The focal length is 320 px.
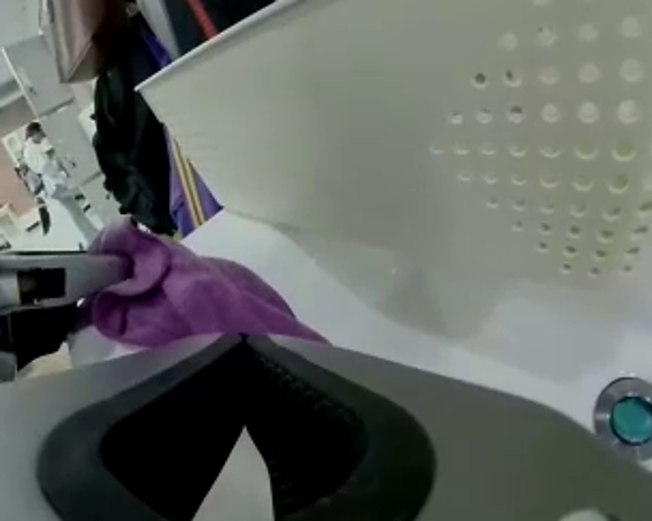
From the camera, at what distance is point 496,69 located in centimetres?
8.1

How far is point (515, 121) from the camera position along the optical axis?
92 millimetres

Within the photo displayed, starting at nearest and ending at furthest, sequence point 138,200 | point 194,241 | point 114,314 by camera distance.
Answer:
1. point 114,314
2. point 194,241
3. point 138,200

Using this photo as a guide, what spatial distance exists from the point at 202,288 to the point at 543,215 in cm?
17.7

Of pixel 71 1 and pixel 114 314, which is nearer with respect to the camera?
pixel 114 314

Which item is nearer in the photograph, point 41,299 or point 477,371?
point 41,299

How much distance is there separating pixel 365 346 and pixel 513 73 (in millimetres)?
240

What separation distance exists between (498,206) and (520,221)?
10 millimetres

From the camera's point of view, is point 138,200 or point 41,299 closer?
point 41,299

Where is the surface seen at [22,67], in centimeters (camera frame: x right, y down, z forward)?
(-153.7, -91.7, 99.2)

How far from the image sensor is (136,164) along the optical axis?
2.277ft

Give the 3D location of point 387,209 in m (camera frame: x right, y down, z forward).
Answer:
(0.030, -0.024, 0.162)

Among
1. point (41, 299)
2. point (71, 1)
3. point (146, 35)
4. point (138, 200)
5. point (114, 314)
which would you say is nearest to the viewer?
point (41, 299)

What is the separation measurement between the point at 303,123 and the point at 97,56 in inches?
26.90

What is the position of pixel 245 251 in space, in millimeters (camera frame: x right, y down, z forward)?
(-69, -6, 281)

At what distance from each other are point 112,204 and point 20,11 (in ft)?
8.944

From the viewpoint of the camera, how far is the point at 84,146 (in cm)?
141.6

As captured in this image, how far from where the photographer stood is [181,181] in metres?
0.719

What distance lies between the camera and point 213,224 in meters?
0.307

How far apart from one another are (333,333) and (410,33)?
24.9cm

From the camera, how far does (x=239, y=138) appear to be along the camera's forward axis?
0.190 meters

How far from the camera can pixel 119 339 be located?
0.197 metres

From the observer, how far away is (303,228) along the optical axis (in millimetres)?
236
